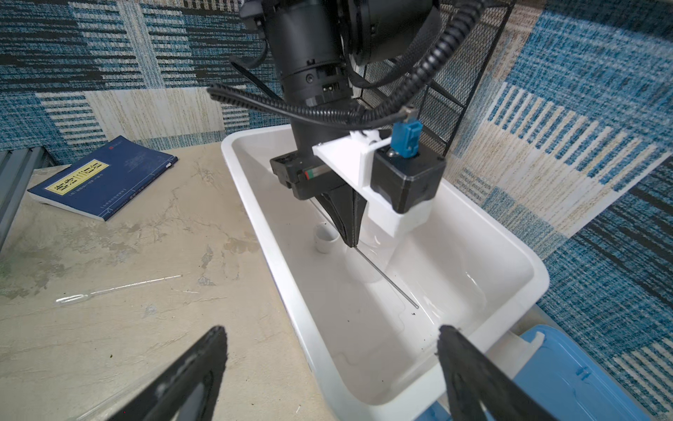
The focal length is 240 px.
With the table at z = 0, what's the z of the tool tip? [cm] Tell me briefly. To bring its tips level with the table, the hand must descend 23.9cm.
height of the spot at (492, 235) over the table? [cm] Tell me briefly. Relative to the table, the height of the spot at (492, 235) is 16.2cm.
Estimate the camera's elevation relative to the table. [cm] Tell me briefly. The camera is 34.0cm above the table.
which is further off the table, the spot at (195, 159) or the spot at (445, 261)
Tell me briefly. Of the spot at (195, 159) and the spot at (445, 261), the spot at (445, 261) is higher.
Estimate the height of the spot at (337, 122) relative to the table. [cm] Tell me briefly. Measured up from the table, the spot at (337, 122) is at 26.4cm.
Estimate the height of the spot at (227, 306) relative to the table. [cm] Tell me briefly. The spot at (227, 306) is 0.0cm above the table.
